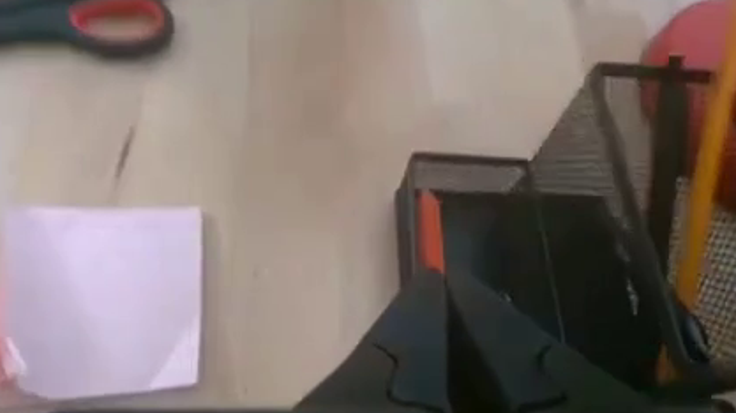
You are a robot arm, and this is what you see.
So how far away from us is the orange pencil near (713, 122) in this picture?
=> 7.5 inches
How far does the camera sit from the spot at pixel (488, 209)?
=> 10.2 inches
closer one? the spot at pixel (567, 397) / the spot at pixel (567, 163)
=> The spot at pixel (567, 397)
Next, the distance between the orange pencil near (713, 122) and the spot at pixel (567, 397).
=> 6.6 inches
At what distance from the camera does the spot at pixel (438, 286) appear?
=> 3.8 inches
